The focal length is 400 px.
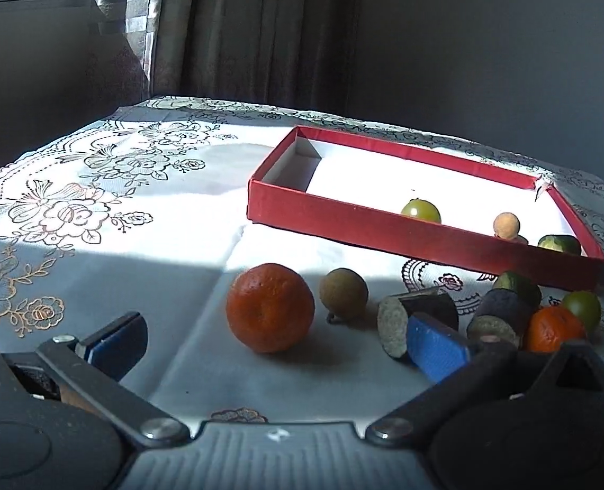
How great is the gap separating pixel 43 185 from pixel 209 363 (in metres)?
0.26

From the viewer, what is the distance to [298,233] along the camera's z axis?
30.1cm

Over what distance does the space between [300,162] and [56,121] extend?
58.4 centimetres

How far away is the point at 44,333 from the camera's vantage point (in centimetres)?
17.3

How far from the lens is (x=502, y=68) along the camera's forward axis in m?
1.12

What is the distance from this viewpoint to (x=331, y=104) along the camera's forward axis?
1.33 meters

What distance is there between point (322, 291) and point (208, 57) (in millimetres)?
657

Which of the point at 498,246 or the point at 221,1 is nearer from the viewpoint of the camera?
the point at 498,246

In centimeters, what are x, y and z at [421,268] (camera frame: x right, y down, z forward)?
(9.0, 1.8, 28.7)

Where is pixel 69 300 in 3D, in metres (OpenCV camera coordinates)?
(-0.133, 0.034, 0.198)

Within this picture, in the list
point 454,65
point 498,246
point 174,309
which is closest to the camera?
point 174,309

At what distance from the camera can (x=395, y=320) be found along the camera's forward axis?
200 millimetres

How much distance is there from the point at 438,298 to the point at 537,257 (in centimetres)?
13.0

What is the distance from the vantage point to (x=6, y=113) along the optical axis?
0.58 m

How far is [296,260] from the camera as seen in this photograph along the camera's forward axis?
27.3 cm

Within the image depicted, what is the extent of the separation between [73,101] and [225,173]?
1.832 feet

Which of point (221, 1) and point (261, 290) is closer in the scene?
point (261, 290)

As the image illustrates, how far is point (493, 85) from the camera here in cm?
115.8

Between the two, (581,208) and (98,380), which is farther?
(581,208)

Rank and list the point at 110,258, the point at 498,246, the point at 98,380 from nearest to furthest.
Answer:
the point at 98,380
the point at 110,258
the point at 498,246

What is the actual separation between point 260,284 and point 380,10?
1.33m

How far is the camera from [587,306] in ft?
0.71

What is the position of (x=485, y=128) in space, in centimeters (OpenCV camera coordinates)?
(64.5, -39.4, 122.8)
